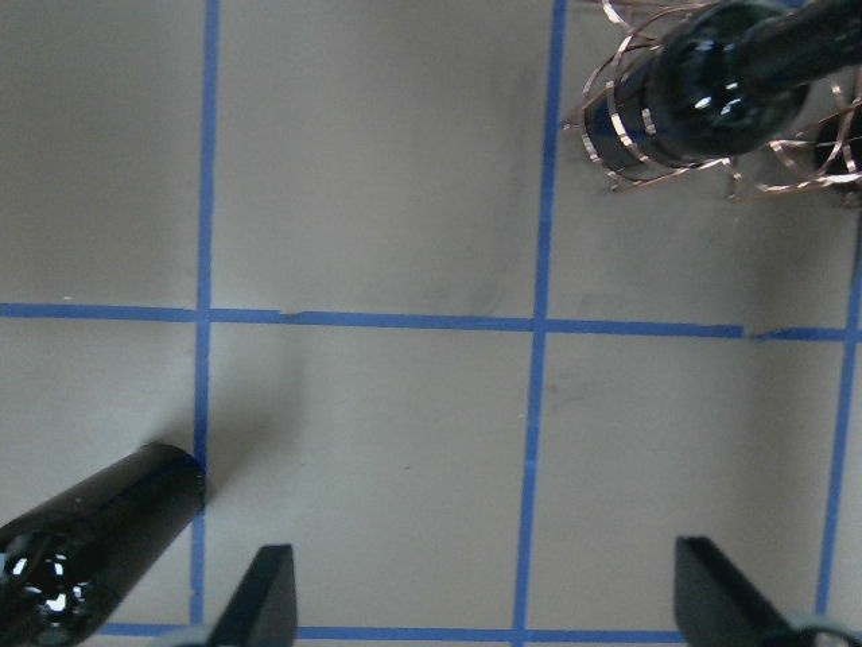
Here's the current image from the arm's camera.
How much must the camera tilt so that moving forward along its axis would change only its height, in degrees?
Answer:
5
